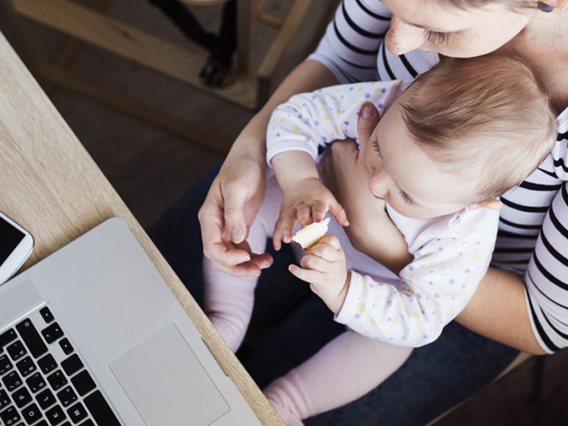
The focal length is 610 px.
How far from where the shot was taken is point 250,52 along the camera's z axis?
1543mm

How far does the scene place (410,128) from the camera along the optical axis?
2.64 ft

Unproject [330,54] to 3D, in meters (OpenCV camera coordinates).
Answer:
(0.08, -0.28, 1.08)

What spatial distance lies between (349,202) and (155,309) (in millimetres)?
380

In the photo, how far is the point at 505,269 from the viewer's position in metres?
1.04

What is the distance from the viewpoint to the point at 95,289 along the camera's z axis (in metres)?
0.76

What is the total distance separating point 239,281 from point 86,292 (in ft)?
0.94

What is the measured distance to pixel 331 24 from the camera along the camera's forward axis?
1072mm

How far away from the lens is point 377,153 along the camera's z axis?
882 millimetres

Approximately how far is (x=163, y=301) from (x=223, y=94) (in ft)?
3.14

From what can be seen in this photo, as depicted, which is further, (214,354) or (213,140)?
(213,140)

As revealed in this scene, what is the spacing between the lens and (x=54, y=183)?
793mm

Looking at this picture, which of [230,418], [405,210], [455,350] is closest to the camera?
[230,418]

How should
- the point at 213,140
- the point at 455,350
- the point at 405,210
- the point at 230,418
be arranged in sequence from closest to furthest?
the point at 230,418 < the point at 405,210 < the point at 455,350 < the point at 213,140

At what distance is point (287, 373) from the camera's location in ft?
3.37

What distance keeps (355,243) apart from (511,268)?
27cm

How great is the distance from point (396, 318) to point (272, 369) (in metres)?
0.27

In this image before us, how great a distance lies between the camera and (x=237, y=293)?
0.99 m

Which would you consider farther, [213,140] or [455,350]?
[213,140]

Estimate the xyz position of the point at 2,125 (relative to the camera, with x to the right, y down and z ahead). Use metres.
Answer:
(-0.38, -0.12, 0.80)

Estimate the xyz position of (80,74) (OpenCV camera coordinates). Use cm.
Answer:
(-63, -43, 184)

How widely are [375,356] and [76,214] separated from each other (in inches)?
19.8

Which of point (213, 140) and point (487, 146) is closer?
point (487, 146)
